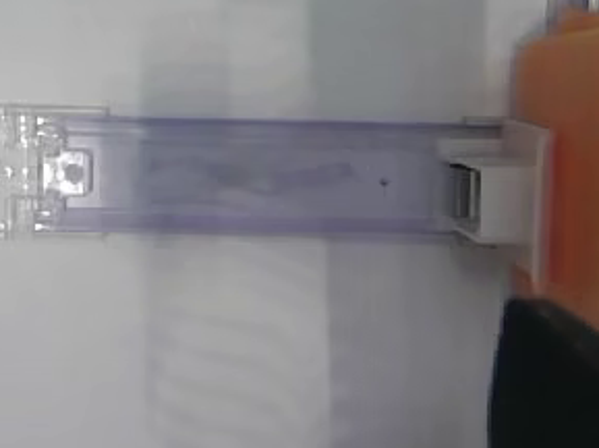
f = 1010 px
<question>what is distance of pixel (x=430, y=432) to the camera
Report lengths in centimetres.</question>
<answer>32.1</answer>
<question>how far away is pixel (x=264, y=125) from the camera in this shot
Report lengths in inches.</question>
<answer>11.8</answer>
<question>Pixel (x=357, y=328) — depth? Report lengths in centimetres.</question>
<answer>31.3</answer>
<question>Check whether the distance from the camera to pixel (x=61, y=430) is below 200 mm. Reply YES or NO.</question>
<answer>NO</answer>
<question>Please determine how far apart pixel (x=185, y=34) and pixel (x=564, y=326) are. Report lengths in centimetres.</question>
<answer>19.9</answer>
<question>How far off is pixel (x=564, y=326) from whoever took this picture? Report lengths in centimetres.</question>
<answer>11.3</answer>
